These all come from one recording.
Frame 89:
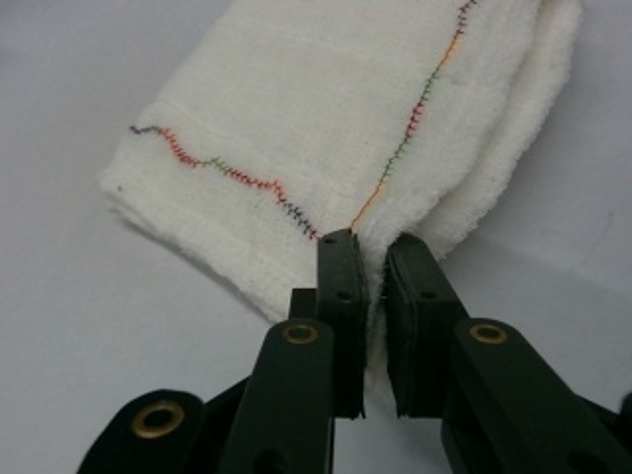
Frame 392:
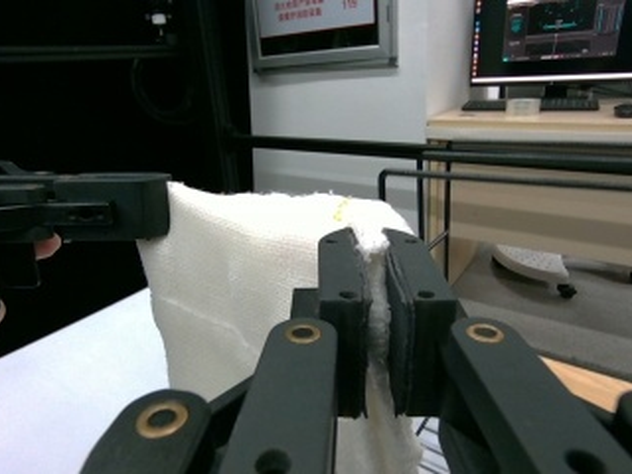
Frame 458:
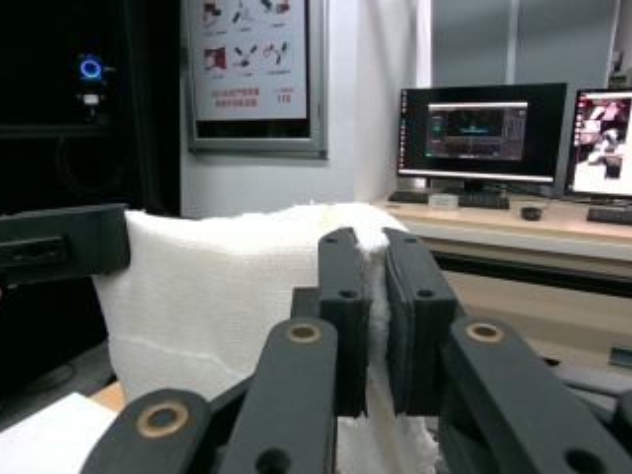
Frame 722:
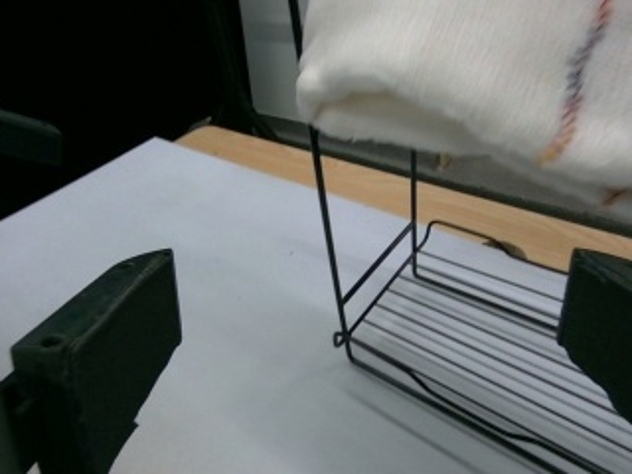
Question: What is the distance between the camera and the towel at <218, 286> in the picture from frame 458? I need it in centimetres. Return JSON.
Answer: {"result_cm": 15.0}

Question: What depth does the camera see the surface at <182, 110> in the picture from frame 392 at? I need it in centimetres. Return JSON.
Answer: {"result_cm": 163.9}

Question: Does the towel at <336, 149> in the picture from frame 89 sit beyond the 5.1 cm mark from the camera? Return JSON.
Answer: {"result": true}

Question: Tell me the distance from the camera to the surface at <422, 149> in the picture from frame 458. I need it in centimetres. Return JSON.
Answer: {"result_cm": 179.3}

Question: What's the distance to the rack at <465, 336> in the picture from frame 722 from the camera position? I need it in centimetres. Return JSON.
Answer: {"result_cm": 33.5}

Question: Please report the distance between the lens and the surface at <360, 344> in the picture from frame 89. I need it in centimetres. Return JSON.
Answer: {"result_cm": 7.5}

